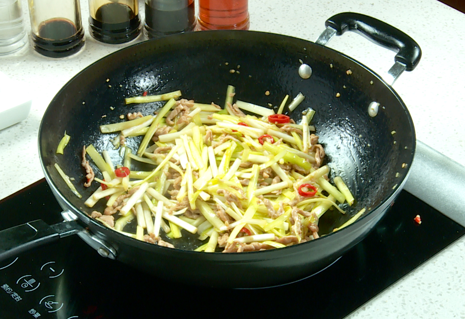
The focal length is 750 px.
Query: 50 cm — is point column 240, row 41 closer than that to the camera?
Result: nope
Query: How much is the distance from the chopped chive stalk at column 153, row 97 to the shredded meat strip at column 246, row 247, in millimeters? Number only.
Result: 210
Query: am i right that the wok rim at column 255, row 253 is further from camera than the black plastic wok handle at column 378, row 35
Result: nope
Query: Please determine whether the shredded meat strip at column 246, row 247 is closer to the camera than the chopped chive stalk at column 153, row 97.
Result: yep
